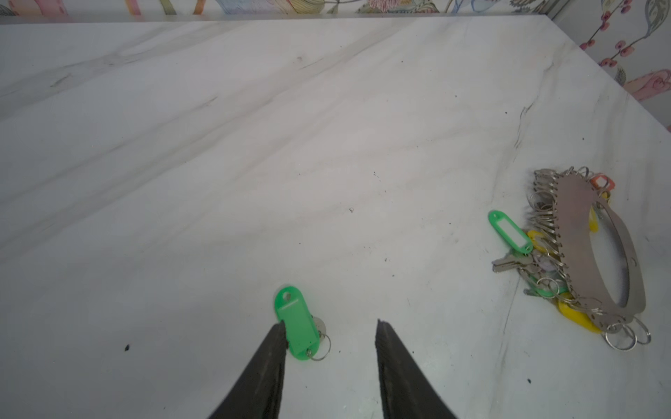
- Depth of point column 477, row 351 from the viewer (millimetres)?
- Roughly 194 millimetres from the viewpoint.
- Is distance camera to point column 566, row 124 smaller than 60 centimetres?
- Yes
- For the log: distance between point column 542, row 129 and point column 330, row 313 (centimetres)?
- Roughly 39.0 centimetres.
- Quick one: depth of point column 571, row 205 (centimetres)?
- 26.9 centimetres, roughly.
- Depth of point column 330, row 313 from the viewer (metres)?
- It's roughly 0.184 metres from the lens.
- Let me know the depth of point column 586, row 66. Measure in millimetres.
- I'd say 454 millimetres.
